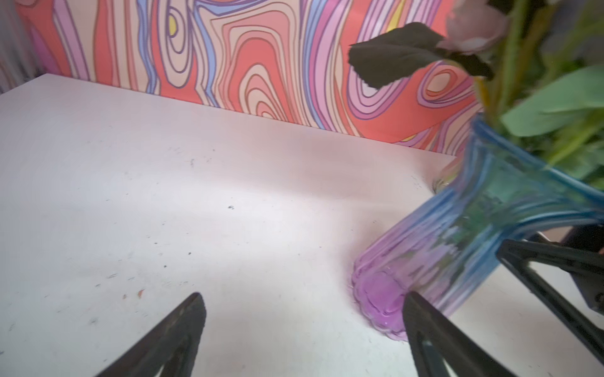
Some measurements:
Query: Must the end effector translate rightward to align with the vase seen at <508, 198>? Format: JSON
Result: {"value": true}
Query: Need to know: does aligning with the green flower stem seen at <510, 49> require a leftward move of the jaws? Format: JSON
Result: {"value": false}
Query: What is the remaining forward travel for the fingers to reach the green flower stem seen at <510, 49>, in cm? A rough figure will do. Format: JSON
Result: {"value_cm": 8}
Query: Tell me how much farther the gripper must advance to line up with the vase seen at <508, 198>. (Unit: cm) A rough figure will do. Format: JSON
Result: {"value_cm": 6}
